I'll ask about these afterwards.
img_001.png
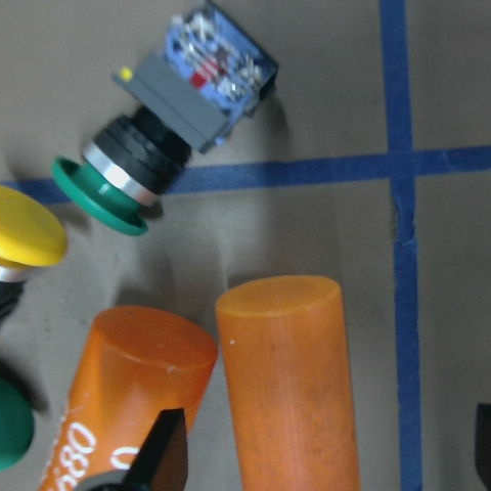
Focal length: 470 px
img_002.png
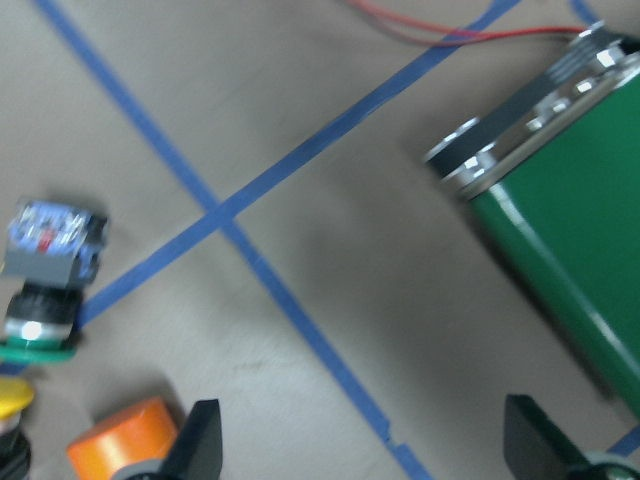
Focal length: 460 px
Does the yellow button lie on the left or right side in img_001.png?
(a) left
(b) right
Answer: (a) left
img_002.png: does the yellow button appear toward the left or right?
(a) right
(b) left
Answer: (b) left
